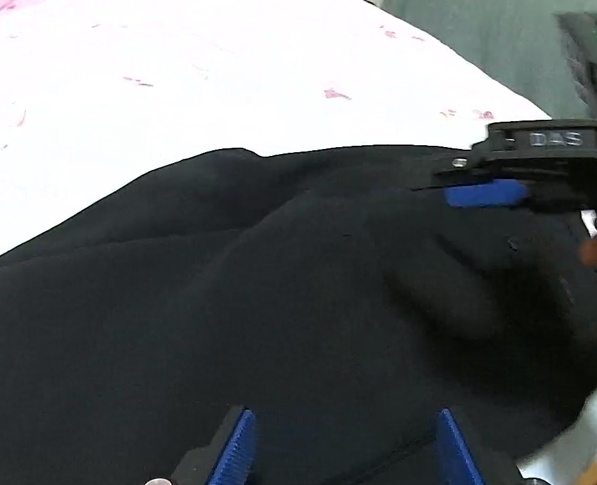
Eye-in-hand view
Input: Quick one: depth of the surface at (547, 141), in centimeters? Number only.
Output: 13
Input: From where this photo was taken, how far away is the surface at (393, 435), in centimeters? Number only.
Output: 19
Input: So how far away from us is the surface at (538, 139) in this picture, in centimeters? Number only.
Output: 14
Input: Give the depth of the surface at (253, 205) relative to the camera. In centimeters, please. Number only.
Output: 28
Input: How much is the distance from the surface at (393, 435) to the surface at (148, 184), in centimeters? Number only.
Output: 25
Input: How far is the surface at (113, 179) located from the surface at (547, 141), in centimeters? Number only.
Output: 31
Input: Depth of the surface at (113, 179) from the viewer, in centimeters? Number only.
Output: 30
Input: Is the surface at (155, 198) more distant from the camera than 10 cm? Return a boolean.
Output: True
